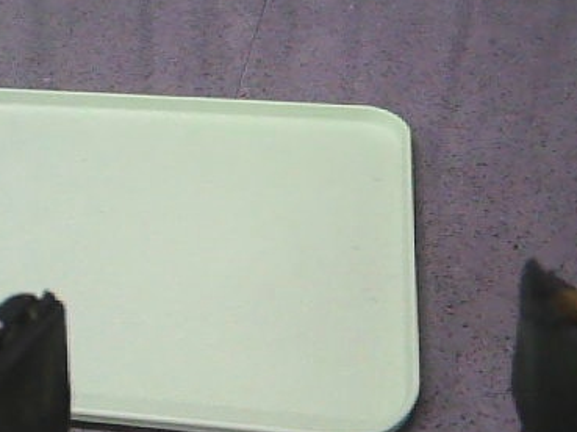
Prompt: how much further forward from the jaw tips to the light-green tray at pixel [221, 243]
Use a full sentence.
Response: Only counting the approach direction, the light-green tray is forward of the fingertip plane by 28.7 centimeters.

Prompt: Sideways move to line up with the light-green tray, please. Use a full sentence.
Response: The left-right offset of the light-green tray with respect to the end effector is 3.3 centimeters to the left.

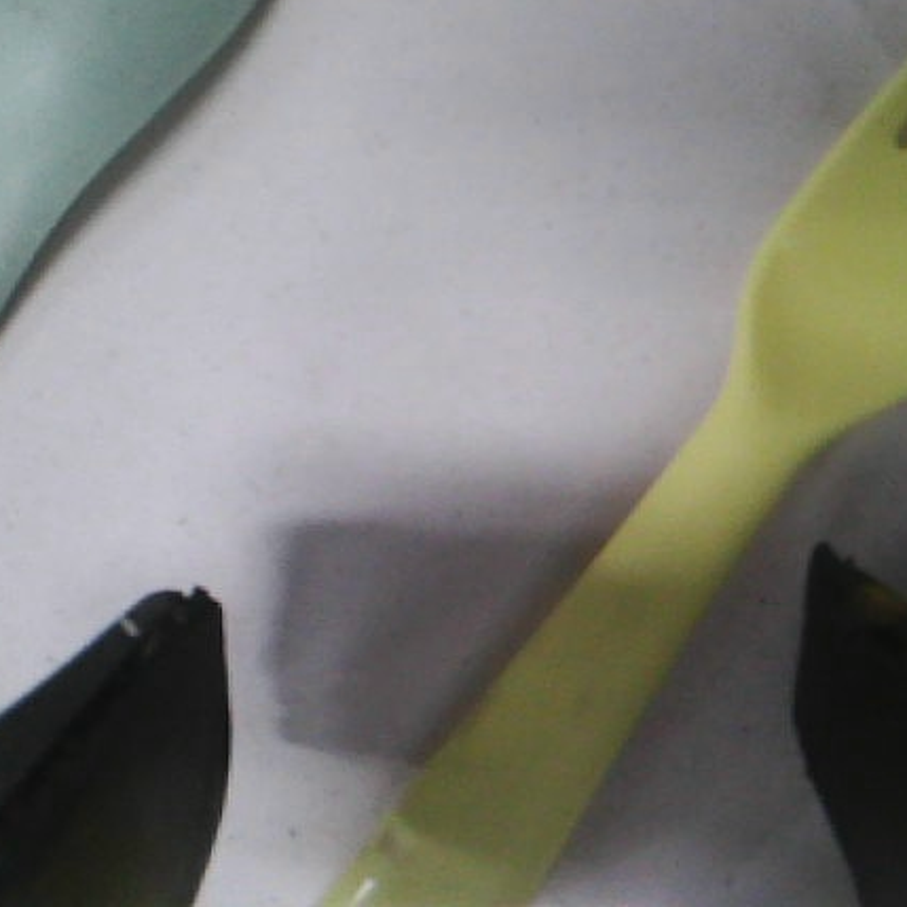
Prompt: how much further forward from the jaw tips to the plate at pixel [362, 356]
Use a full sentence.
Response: Only counting the approach direction, the plate is forward of the fingertip plane by 3.0 centimeters.

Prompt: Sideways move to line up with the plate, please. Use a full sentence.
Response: The left-right offset of the plate with respect to the end effector is 1.9 centimeters to the left.

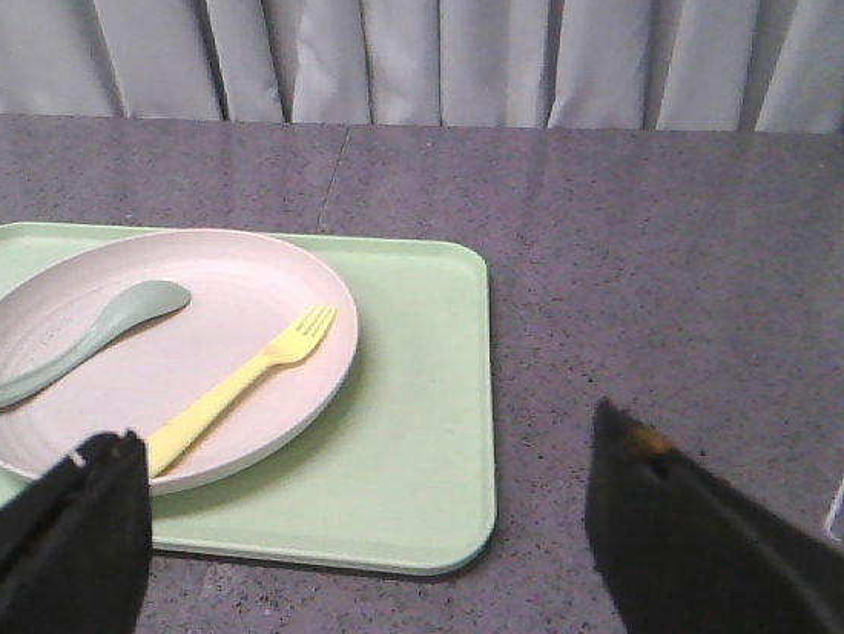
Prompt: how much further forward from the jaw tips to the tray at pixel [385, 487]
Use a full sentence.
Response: Only counting the approach direction, the tray is forward of the fingertip plane by 21.1 centimeters.

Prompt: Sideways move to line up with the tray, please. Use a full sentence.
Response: The left-right offset of the tray with respect to the end effector is 1.4 centimeters to the right.

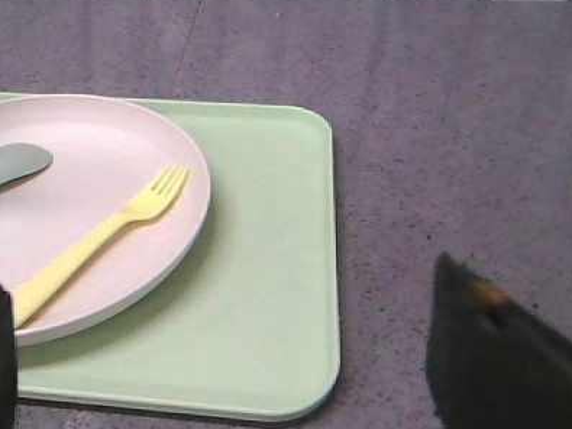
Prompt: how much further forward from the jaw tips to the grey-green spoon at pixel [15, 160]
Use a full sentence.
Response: Only counting the approach direction, the grey-green spoon is forward of the fingertip plane by 33.9 centimeters.

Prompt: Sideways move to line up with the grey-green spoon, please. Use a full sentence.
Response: The left-right offset of the grey-green spoon with respect to the end effector is 13.0 centimeters to the left.

